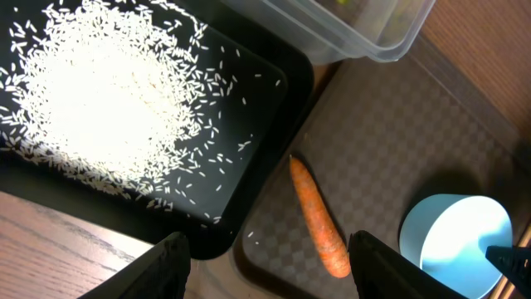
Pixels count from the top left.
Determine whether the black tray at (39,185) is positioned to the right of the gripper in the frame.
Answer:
No.
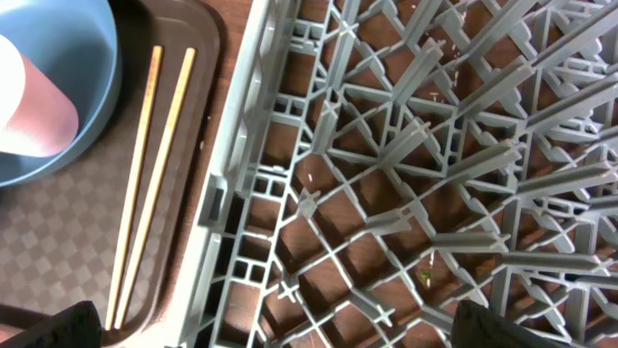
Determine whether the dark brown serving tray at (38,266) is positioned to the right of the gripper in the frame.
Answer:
No.
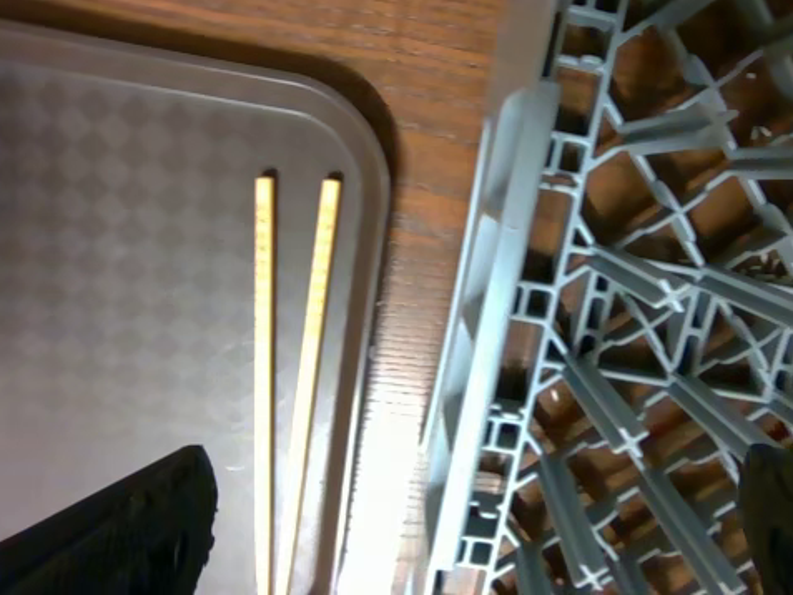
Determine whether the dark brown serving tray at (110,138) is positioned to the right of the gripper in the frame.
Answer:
No.
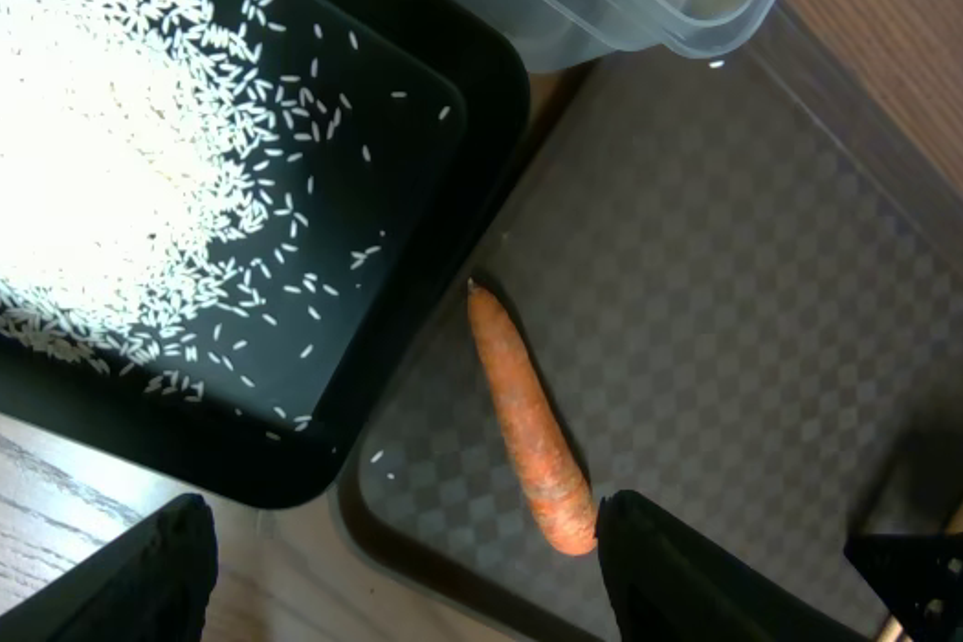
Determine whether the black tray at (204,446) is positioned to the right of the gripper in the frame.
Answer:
No.
